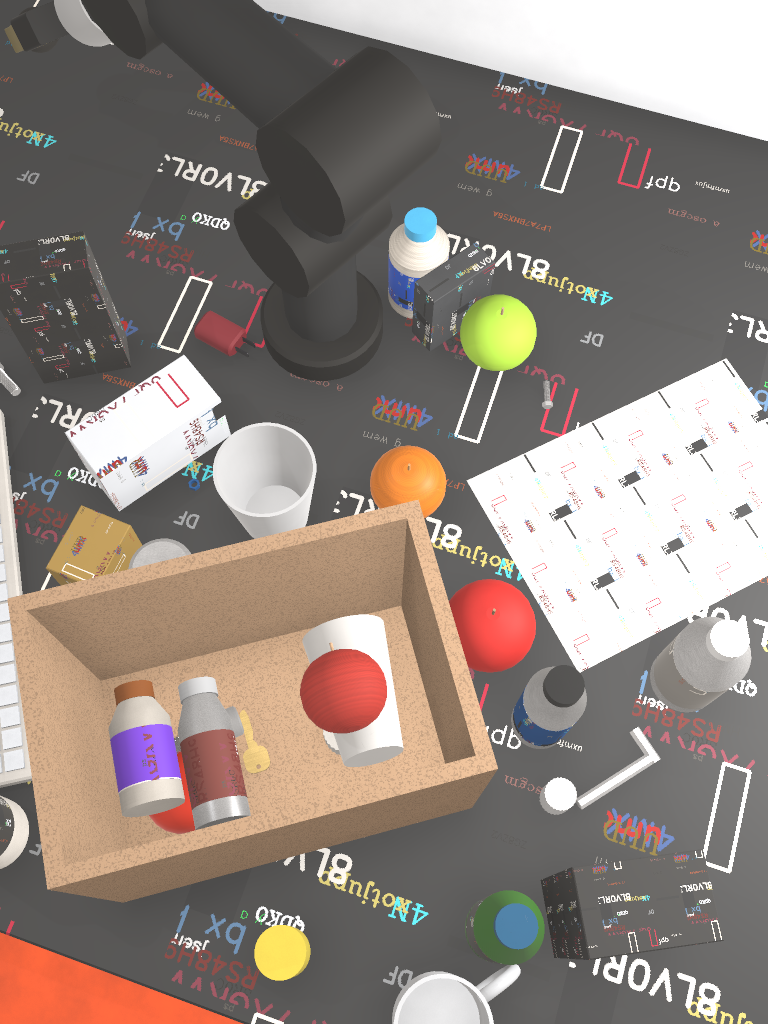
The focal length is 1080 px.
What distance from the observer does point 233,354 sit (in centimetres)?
108.1

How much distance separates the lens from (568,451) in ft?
3.440

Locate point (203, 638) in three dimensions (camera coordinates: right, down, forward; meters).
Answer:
(-0.154, 0.108, 0.924)

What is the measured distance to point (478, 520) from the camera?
3.352 feet

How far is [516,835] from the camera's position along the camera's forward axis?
3.003 ft

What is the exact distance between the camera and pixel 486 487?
3.393ft

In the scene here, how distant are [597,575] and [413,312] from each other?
31.1 cm

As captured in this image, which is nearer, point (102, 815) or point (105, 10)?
point (102, 815)

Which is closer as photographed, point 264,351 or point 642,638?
point 642,638

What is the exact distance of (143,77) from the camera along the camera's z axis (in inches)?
48.01

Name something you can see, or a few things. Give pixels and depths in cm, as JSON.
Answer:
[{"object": "charger", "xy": [221, 334], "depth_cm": 107.2}]

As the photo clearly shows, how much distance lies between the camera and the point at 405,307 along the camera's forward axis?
1088mm

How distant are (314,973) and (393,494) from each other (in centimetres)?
40.5

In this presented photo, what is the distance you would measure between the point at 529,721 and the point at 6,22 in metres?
0.992

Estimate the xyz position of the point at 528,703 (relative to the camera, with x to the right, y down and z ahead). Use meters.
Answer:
(0.114, 0.151, 0.854)

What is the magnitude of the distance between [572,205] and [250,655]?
58.8 centimetres

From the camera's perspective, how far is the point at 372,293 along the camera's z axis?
3.522 ft
